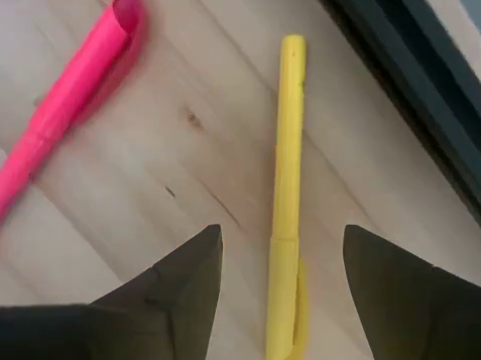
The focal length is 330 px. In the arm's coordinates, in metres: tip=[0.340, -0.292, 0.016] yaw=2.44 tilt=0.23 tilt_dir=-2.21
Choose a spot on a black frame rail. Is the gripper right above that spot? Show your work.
Black frame rail: at (459, 120)
Spot straight below the gripper: (281, 226)
Gap right in the image ≈ 0.062 m
Gap up in the image ≈ 0.040 m
Image right, in the arm's axes = (cos(yaw), sin(yaw)) = (cos(2.44), sin(2.44)) = (-0.764, 0.645)
Image up, in the arm's axes = (-sin(yaw), cos(yaw)) = (-0.645, -0.764)
Move = gap right × image right + gap up × image up = 0.062 × (-0.764, 0.645) + 0.040 × (-0.645, -0.764) = (-0.073, 0.009) m
Target = tip + move = (0.340, -0.292) + (-0.073, 0.009) = (0.267, -0.283) m
Distance to move = √((-0.073)² + 0.009²) = 0.074 m
Lined up (within 0.02 m)? 0.074 ≥ 0.02, so no
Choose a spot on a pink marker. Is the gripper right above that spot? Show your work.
Pink marker: at (46, 131)
Spot straight below the gripper: (281, 226)
Gap right in the image ≈ -0.088 m
Gap up in the image ≈ 0.037 m
Image right, in the arm's axes = (cos(yaw), sin(yaw)) = (cos(2.44), sin(2.44)) = (-0.764, 0.645)
Image up, in the arm's axes = (-sin(yaw), cos(yaw)) = (-0.645, -0.764)
Move = gap right × image right + gap up × image up = -0.088 × (-0.764, 0.645) + 0.037 × (-0.645, -0.764) = (0.043, -0.085) m
Target = tip + move = (0.340, -0.292) + (0.043, -0.085) = (0.383, -0.377) m
Distance to move = √(0.043² + (-0.085)²) = 0.095 m
Lined up (within 0.02 m)? 0.095 ≥ 0.02, so no
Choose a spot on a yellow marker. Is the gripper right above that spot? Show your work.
Yellow marker: at (285, 182)
Spot straight below the gripper: (281, 226)
Gap right in the image ≈ 0.001 m
Gap up in the image ≈ 0.018 m
Image right, in the arm's axes = (cos(yaw), sin(yaw)) = (cos(2.44), sin(2.44)) = (-0.764, 0.645)
Image up, in the arm's axes = (-sin(yaw), cos(yaw)) = (-0.645, -0.764)
Move = gap right × image right + gap up × image up = 0.001 × (-0.764, 0.645) + 0.018 × (-0.645, -0.764) = (-0.012, -0.013) m
Target = tip + move = (0.340, -0.292) + (-0.012, -0.013) = (0.328, -0.305) m
Distance to move = √((-0.012)² + (-0.013)²) = 0.018 m
Lined up (within 0.02 m)? 0.018 < 0.02, so yes
